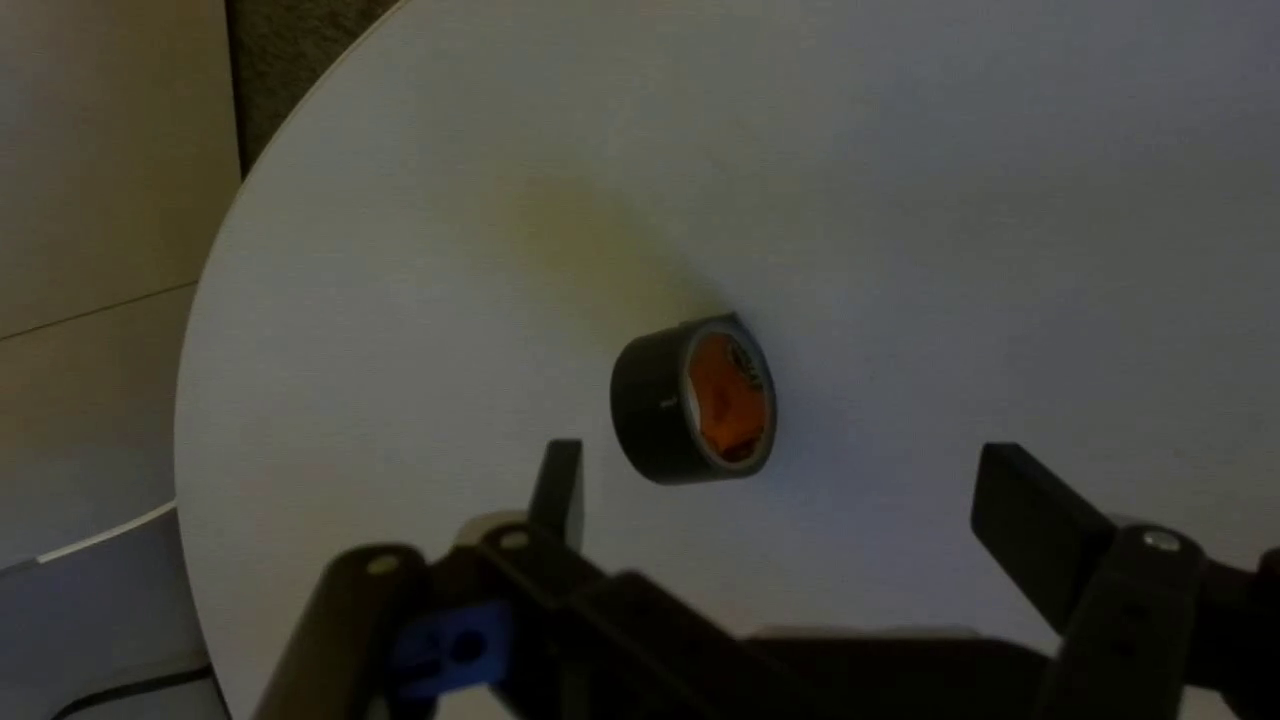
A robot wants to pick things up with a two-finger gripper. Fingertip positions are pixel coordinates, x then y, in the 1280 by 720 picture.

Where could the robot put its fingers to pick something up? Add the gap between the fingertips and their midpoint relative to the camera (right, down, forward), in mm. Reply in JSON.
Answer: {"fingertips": [[600, 355], [803, 337]], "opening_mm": 74, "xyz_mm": [15, -5, 222]}

